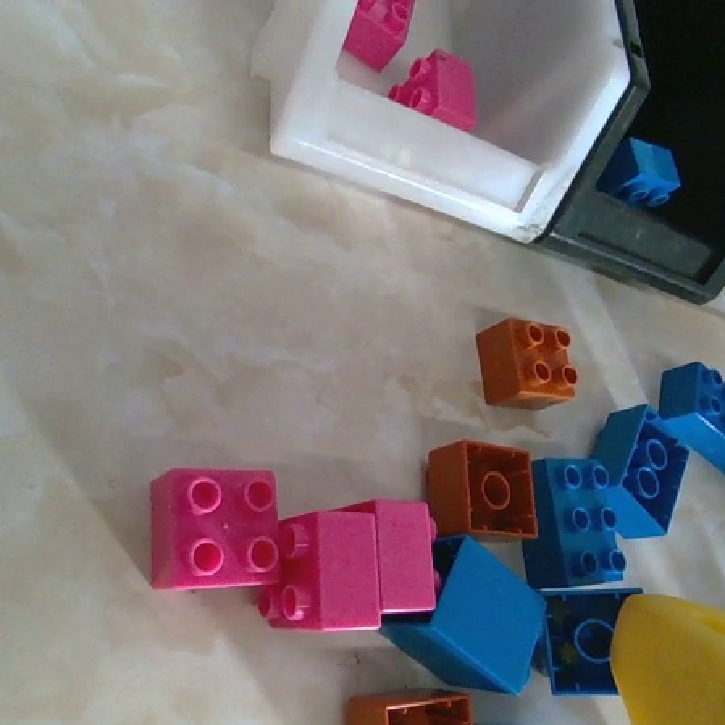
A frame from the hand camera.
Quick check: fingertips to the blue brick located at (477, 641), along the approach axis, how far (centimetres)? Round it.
~7 centimetres
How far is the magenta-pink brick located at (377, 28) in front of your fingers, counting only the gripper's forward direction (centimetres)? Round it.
~24 centimetres
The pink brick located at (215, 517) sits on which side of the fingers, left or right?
left
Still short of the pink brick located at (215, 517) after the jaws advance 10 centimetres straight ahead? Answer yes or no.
no
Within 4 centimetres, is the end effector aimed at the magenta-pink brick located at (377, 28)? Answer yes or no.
no
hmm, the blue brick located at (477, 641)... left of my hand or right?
right
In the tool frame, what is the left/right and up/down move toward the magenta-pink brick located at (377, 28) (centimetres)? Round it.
3 centimetres right, 9 centimetres up
